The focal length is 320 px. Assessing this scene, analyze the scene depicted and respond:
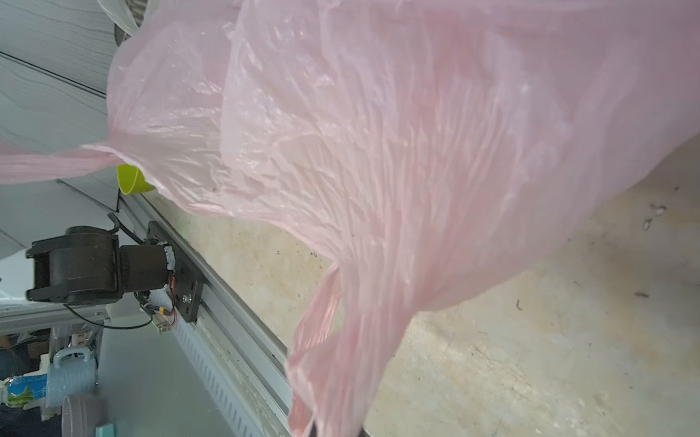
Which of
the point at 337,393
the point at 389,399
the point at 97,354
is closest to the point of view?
the point at 337,393

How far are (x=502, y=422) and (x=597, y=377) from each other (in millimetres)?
57

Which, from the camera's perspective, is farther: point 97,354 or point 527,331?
point 97,354

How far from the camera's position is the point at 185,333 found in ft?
1.439

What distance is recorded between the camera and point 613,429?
6.12 inches

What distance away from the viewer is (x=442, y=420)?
0.210 metres

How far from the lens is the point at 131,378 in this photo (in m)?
0.562

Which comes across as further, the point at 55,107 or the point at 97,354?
the point at 97,354

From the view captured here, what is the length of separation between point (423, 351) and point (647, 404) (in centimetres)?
11.1

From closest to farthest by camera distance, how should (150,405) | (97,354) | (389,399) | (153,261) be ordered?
(389,399) → (153,261) → (150,405) → (97,354)

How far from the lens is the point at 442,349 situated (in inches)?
8.32

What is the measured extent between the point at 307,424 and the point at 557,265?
5.66 inches

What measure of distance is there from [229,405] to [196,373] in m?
0.081

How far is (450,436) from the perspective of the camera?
8.16 inches

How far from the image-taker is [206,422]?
40.0cm

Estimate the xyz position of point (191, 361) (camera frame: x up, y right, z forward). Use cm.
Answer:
(-18.2, -21.7, 42.8)

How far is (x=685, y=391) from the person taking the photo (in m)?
0.140

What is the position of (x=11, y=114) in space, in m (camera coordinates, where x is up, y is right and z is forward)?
(0.164, -0.571, 0.519)

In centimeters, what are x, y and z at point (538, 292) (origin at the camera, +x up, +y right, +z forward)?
(-3.7, 10.1, 17.6)

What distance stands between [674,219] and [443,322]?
122 mm

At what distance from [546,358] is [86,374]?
871mm

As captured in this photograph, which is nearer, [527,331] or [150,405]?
[527,331]

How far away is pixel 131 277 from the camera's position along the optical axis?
0.407 m
